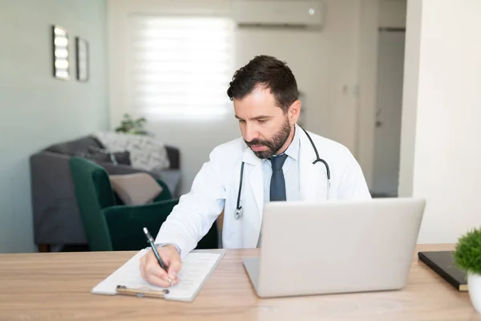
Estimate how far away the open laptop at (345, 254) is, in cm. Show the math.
Edges: (243, 260), (414, 252)
True size: about 37.4 cm
Size in the image = sqrt((414 - 243)^2 + (260 - 252)^2) = 171 px
Focal length: about 440 px
Depth = focal length * true size / size in the image = 440 * 37.4 / 171 = 96.2 cm
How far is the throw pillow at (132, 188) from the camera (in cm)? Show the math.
Edges: (114, 191), (161, 187)
True size: about 31.9 cm
Size in the image = sqrt((161 - 114)^2 + (191 - 187)^2) = 47 px
Depth = focal length * true size / size in the image = 440 * 31.9 / 47 = 298.6 cm
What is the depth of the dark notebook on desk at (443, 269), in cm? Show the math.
Edges: (419, 251), (467, 290)
True size: about 16.6 cm
Size in the image = sqrt((467 - 419)^2 + (290 - 251)^2) = 62 px
Depth = focal length * true size / size in the image = 440 * 16.6 / 62 = 117.8 cm
